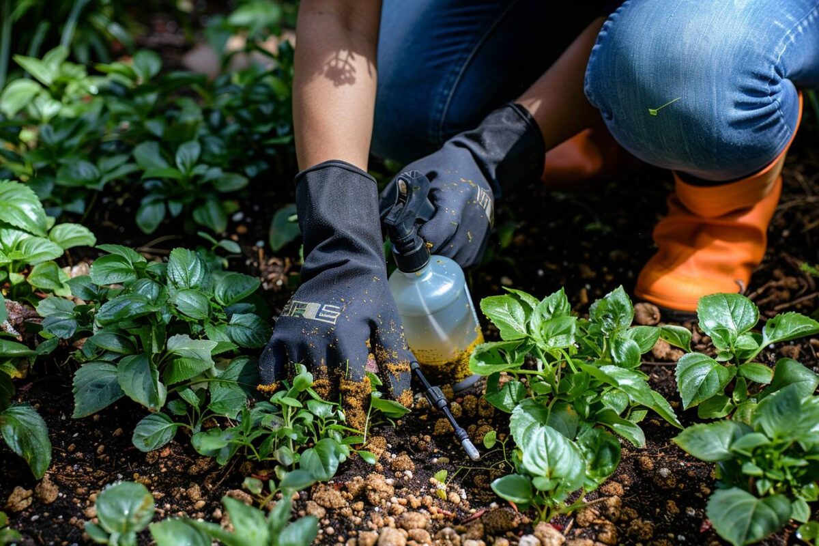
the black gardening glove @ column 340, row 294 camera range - 101.9 cm
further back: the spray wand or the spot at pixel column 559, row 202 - the spot at pixel column 559, row 202
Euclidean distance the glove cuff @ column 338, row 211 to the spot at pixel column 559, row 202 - 39.4 cm
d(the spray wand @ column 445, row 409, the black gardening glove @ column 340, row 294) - 14.1 cm
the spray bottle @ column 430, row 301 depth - 104.0 cm
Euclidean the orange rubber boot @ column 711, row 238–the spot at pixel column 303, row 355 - 45.7 cm
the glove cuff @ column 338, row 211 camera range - 105.8 cm
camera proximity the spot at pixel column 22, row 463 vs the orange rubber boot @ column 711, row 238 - the spot at pixel column 22, row 463
